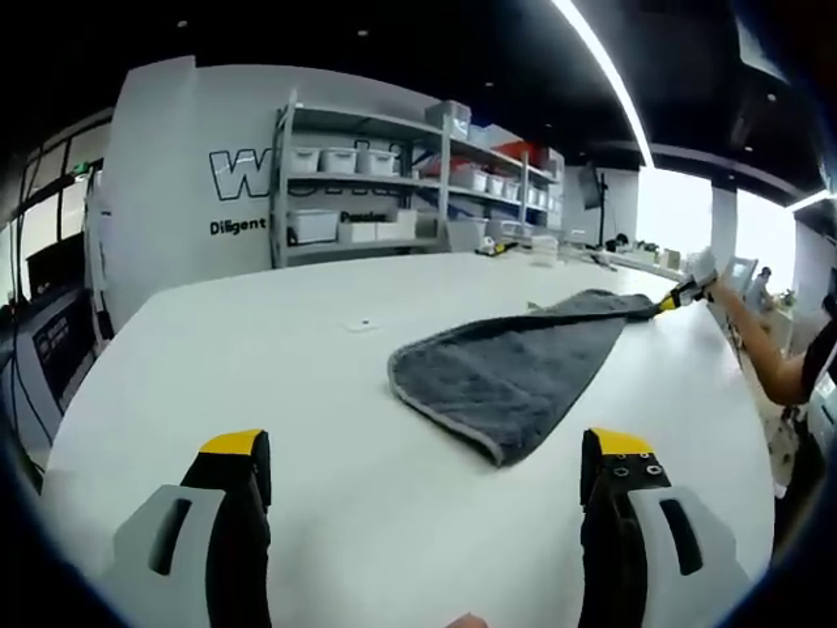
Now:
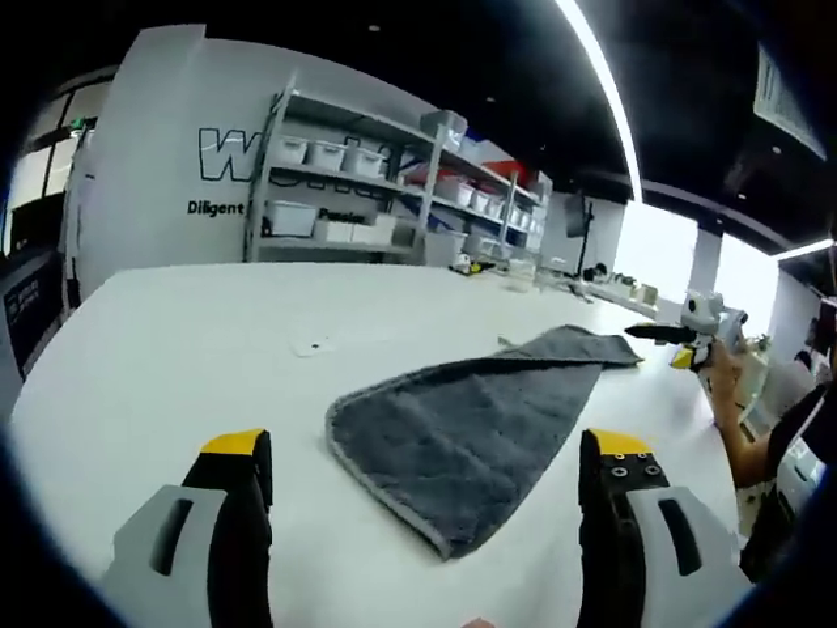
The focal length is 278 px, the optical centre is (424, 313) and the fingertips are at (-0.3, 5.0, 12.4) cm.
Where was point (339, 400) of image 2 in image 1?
[397, 352]
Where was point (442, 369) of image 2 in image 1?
[482, 325]
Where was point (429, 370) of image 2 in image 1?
[471, 326]
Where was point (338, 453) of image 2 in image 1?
[400, 394]
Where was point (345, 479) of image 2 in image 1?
[408, 412]
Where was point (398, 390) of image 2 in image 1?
[446, 343]
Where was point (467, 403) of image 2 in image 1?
[506, 350]
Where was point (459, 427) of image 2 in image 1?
[501, 367]
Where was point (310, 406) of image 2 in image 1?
[368, 365]
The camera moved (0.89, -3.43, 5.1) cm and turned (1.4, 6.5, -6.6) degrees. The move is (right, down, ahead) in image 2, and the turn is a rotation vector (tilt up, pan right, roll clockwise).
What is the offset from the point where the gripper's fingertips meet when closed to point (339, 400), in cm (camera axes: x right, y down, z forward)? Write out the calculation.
Same point in image 1: (397, 352)
Lens distortion: too large to triangulate
Depth ≈ 22.6 cm
Right of the camera ≈ -7.4 cm
Down from the camera ≈ 7.6 cm
Offset = (right, down, depth) - fingertips = (-7.4, 7.6, 22.6) - (-0.3, 5.0, 12.4) = (-7.1, 2.6, 10.2) cm
Between the fingers? no
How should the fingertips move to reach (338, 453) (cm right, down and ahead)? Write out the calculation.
Same point in image 1: (400, 394)
Lens distortion: too large to triangulate
Depth ≈ 18.7 cm
Right of the camera ≈ -6.6 cm
Down from the camera ≈ 10.8 cm
Offset = (right, down, depth) - fingertips = (-6.6, 10.8, 18.7) - (-0.3, 5.0, 12.4) = (-6.3, 5.8, 6.3) cm
Between the fingers? no
